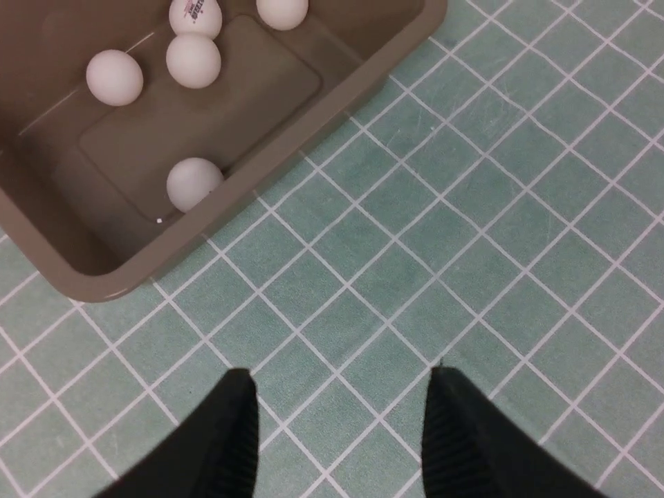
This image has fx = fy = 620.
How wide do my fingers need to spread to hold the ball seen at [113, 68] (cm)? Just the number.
3.8
